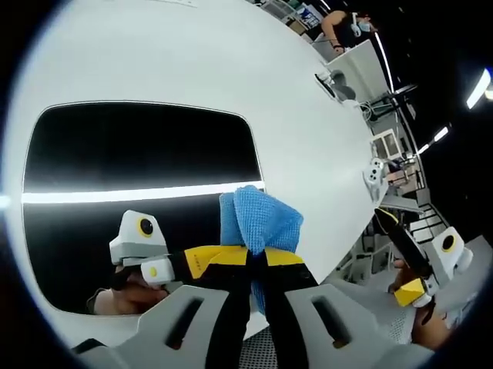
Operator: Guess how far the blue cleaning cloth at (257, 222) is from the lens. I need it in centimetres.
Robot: Looks like 11.7 centimetres.
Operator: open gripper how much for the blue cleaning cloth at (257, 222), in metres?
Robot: Something like 0.046 metres.
